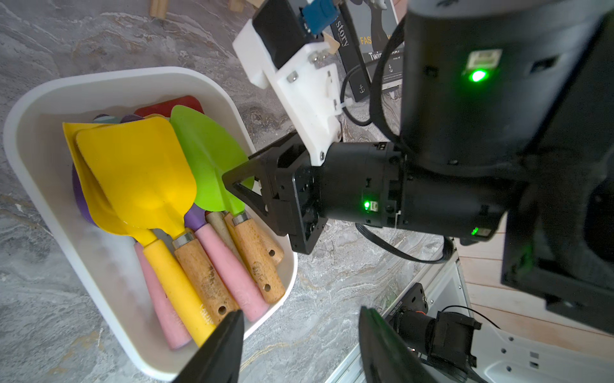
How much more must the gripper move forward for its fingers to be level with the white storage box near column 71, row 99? Projected onto the approach axis, the distance from the fingertips to the white storage box comes to 10.7 cm.
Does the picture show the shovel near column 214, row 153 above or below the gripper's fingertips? The shovel near column 214, row 153 appears above the gripper's fingertips in the picture.
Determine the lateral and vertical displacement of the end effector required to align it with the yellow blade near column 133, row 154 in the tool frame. In the wrist camera view, aligning the jaws with the yellow blade near column 133, row 154 takes a move of 13.3 cm left and 3.8 cm up.
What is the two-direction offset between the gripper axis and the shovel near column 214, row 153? Aligning the claw with the shovel near column 214, row 153 in the gripper's own frame takes 7.8 cm left and 3.3 cm up.
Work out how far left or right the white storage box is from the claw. The left/right gap between the gripper fingers and the white storage box measures 16.7 cm left.
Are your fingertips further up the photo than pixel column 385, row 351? Yes.
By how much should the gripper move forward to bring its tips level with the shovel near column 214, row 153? The forward offset of the shovel near column 214, row 153 from the gripper's fingertips along the tool axis is 12.7 cm.
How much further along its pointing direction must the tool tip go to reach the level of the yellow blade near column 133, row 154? Projected onto the approach axis, the distance from the fingertips to the yellow blade near column 133, row 154 comes to 10.4 cm.
